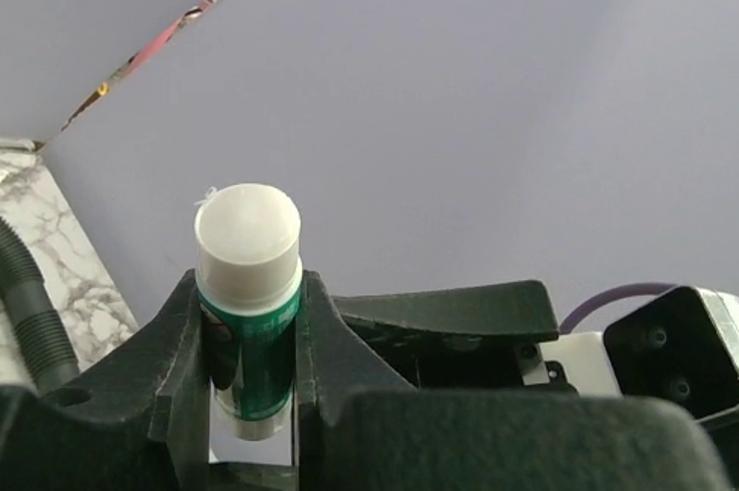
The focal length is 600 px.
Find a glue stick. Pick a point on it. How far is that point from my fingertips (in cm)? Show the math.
Where the fingertips would meet: at (257, 284), depth ≈ 14.9 cm
Glue stick: at (246, 223), depth ≈ 10.3 cm
Ahead = object depth − fingertip depth = 10.3 − 14.9 = -4.6 cm
Right of the fingertips ≈ 0.0 cm
Down from the fingertips ≈ -1.6 cm
Distance = √(ahead² + right² + down²) = √((-4.6)² + 0.0² + (-1.6)²) = 4.9 cm
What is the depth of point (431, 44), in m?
0.745
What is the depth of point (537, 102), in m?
0.707
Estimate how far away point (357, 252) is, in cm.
77.7
